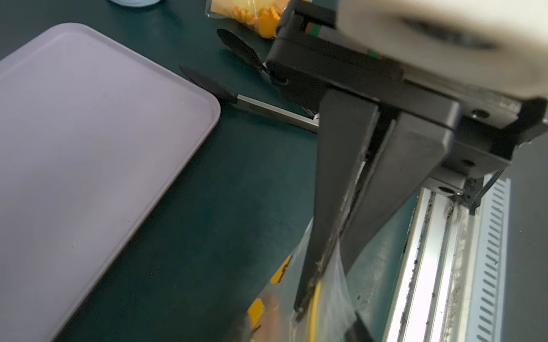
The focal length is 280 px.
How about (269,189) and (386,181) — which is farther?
(269,189)

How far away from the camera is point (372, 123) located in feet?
0.344

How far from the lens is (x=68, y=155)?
1.167ft

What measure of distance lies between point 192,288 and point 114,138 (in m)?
0.202

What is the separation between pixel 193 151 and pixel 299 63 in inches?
10.98

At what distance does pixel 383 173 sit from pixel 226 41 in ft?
1.381

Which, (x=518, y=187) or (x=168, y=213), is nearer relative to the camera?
(x=168, y=213)

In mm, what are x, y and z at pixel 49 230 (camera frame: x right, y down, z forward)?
(-232, 59, 317)

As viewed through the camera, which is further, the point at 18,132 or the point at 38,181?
the point at 18,132

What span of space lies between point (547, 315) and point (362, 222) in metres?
0.414

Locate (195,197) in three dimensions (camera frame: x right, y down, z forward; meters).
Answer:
(-0.092, 0.030, 0.351)

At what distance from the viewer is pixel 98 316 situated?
11.35 inches

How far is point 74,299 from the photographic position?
0.291 metres

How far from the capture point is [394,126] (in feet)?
0.332

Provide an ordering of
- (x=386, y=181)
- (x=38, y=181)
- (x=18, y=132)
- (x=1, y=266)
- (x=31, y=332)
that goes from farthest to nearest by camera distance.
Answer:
(x=18, y=132)
(x=38, y=181)
(x=1, y=266)
(x=31, y=332)
(x=386, y=181)

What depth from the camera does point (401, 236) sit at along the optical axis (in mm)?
361

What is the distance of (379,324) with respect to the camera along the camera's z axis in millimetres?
313

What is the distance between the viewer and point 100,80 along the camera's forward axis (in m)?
0.408

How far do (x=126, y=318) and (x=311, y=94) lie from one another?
0.283 metres

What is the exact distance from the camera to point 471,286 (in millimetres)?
338

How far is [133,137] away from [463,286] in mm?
453

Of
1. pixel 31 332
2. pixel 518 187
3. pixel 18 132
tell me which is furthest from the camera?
pixel 518 187

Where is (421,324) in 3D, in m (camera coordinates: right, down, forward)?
(0.173, 0.168, 0.315)
